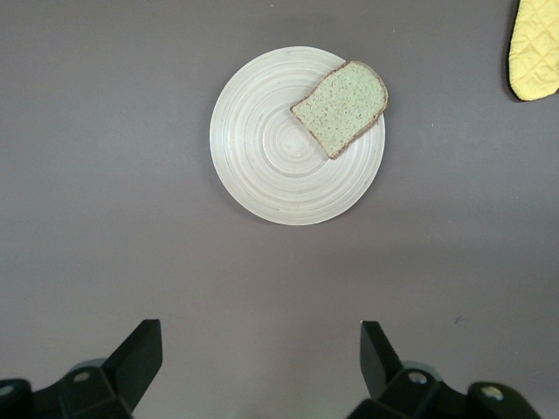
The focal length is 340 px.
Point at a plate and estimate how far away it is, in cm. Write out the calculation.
Position in the image: (272, 157)
Endpoints: (244, 65), (344, 211)
Span in pixels = √((344 - 244)² + (211 - 65)²) = 177 px
Physical span ≈ 30.6 cm
Depth = focal length × physical span / span in pixels = 340 × 30.6 / 177 = 58.8 cm
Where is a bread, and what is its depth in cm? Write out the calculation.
Position in the image: (342, 106)
Endpoints: (311, 134), (378, 75)
Span in pixels = √((378 - 311)² + (134 - 75)²) = 89 px
Physical span ≈ 14.2 cm
Depth = focal length × physical span / span in pixels = 340 × 14.2 / 89 = 54.2 cm
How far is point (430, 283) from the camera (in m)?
0.654
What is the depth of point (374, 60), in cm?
60.5
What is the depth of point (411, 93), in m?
0.610
